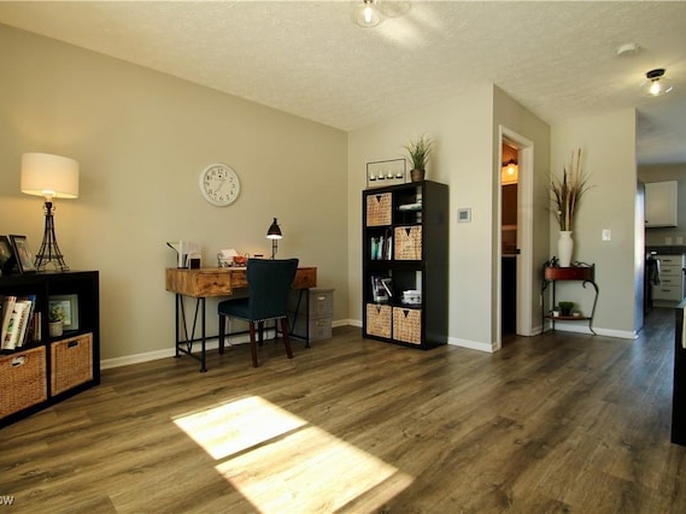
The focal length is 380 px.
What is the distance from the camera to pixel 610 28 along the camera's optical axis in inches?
106

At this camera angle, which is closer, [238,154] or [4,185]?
[4,185]

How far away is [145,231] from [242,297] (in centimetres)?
105

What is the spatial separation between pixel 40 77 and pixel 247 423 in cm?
285

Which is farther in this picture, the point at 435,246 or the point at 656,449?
the point at 435,246

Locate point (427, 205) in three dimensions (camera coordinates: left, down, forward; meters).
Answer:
(-0.82, -0.50, 3.68)

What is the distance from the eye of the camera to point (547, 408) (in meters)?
2.32

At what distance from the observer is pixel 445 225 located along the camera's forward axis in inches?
154

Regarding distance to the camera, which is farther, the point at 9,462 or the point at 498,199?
the point at 498,199

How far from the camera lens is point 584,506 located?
1.42m

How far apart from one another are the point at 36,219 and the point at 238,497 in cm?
249

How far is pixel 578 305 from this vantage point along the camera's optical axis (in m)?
4.58

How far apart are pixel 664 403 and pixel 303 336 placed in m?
2.87

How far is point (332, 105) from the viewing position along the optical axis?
410 centimetres

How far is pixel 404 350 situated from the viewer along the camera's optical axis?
3641 millimetres

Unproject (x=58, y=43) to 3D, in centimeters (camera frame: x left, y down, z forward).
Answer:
(213, -160, 276)

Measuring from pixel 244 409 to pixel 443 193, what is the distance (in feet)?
9.07

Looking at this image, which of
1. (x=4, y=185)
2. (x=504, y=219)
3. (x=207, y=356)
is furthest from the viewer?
(x=504, y=219)

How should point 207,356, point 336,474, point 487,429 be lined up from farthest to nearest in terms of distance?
point 207,356, point 487,429, point 336,474

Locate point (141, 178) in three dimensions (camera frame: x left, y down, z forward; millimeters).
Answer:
(1719, -669, 3166)

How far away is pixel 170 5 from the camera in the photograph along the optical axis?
94.2 inches

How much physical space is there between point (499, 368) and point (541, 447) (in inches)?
50.1

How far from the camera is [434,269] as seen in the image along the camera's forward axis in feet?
12.3
